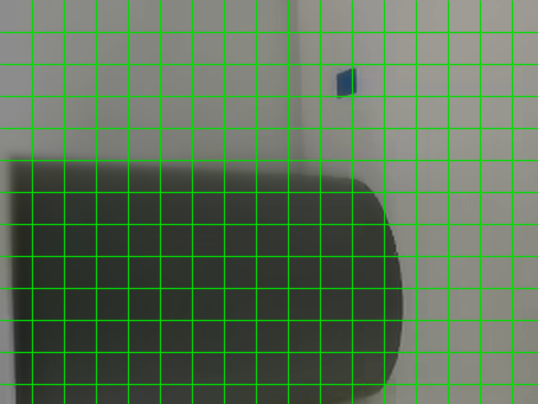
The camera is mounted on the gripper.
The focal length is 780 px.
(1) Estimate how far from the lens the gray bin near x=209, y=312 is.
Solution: 17.7 in
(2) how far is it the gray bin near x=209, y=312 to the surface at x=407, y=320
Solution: 5.0 in
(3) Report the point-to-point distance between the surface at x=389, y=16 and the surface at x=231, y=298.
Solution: 8.1 in
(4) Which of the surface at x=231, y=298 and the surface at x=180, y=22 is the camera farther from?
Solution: the surface at x=180, y=22
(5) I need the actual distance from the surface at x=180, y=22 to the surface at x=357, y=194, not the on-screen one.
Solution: 8.8 in
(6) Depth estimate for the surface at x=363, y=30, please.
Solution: 21.2 in
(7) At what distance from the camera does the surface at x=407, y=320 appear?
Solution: 19.4 in
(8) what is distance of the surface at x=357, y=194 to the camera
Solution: 20.9 in
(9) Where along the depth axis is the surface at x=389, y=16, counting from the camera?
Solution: 19.6 in
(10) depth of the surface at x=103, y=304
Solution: 16.8 in
